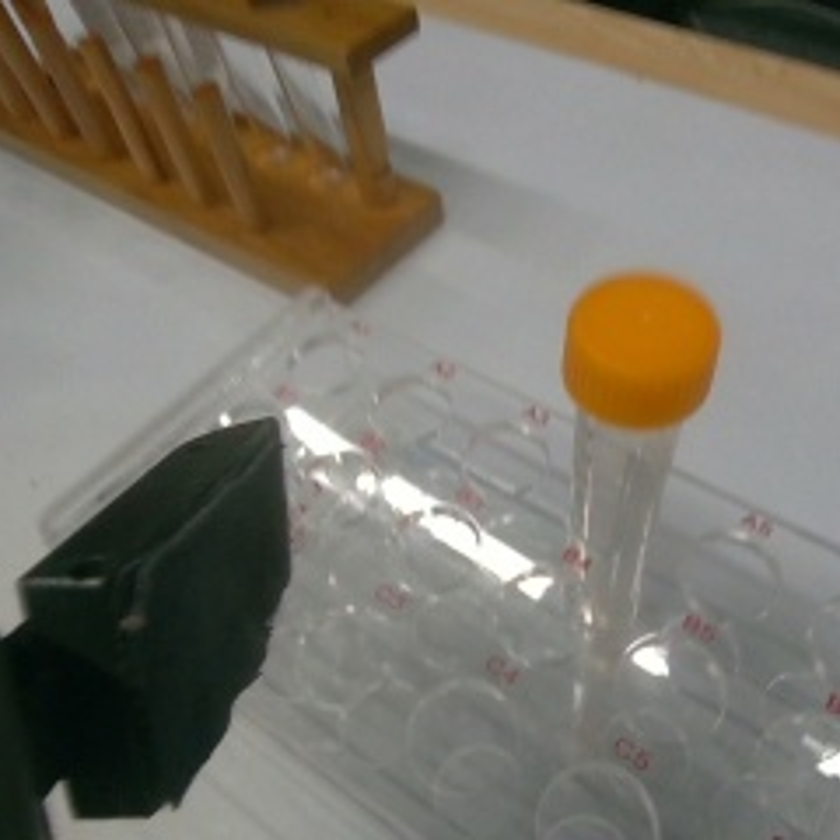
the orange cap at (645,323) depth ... 0.10 meters
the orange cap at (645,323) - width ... 0.02 meters
